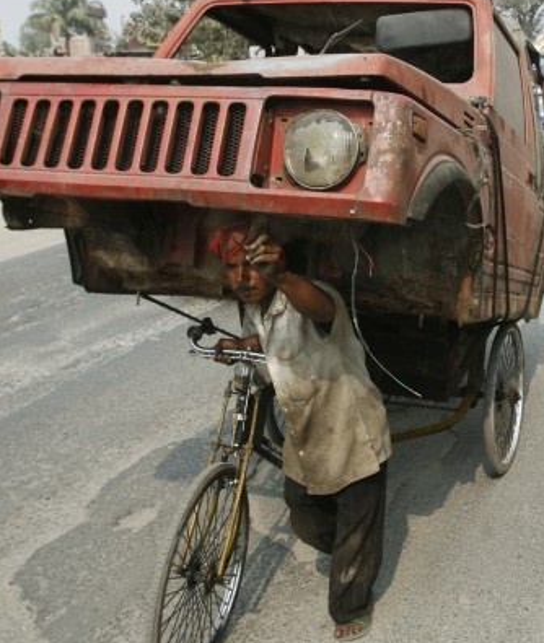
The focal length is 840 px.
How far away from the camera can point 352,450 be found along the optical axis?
272 cm

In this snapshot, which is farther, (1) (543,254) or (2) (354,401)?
(1) (543,254)

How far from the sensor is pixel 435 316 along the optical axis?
3043 mm

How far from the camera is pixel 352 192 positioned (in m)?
1.85

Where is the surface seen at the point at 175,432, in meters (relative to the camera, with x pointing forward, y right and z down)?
(4.49, -0.51, 0.58)

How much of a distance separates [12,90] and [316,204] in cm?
91

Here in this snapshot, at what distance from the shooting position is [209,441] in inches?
171

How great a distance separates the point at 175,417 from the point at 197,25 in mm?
2084

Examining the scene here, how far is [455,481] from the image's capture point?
3.91 m

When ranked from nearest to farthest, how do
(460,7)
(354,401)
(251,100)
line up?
(251,100), (354,401), (460,7)

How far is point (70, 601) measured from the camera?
123 inches

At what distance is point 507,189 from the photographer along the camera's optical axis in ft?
10.4

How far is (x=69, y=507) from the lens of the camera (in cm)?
380

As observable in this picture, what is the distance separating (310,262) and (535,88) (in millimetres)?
2150

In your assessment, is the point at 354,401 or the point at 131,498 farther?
the point at 131,498

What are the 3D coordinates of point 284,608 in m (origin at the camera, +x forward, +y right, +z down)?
(3.04, 0.04, 1.00)

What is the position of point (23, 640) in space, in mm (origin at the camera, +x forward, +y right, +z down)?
(2931, -835, 1069)

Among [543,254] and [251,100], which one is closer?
[251,100]

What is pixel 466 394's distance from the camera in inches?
147

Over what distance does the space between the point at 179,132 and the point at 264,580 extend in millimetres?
1841

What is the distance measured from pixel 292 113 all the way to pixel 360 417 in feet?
3.66

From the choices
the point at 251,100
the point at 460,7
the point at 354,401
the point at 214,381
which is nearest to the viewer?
the point at 251,100

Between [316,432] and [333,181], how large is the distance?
106 cm
